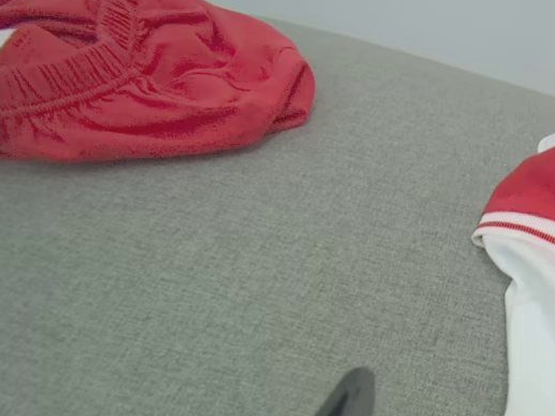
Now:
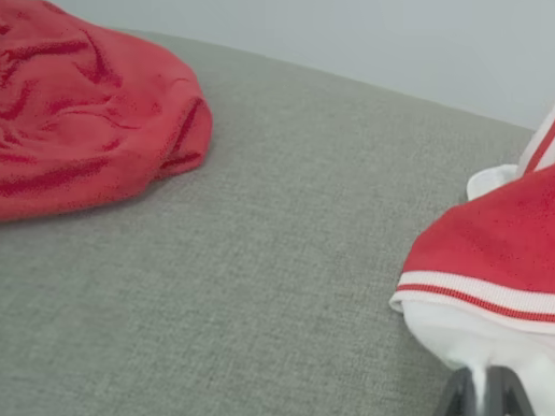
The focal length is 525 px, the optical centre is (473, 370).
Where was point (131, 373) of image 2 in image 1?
[255, 282]
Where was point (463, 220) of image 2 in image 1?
[537, 168]
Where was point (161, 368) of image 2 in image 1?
[279, 280]
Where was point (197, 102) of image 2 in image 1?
[303, 67]
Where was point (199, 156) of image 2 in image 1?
[304, 114]
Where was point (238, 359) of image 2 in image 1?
[341, 277]
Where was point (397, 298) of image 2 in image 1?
[479, 234]
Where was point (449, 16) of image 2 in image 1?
[520, 2]
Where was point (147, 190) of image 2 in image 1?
[261, 141]
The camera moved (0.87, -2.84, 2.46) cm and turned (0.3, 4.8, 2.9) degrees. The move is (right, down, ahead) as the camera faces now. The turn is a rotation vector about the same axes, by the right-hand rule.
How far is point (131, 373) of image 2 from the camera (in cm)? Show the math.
Match in image 1: (255, 282)
Lens distortion: too large to triangulate
Estimated depth ≈ 16.2 cm
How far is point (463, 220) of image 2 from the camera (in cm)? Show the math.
Match in image 1: (537, 168)
Lens distortion: small
With the camera's turn undone = (537, 168) rotated by (-0.3, -4.8, -2.9) degrees = (483, 170)
Parallax in y = 170 - 220 = -50 px
Pixels from centre = 170 - 370 = -200 px
Depth = (focal length · move down - pixels from centre · move ahead) / parallax = (525 · (-2.84) - (-200) · 2.46) / (-50) = (-1491 - (-492)) / (-50) = -999 / (-50) = 20.0 cm
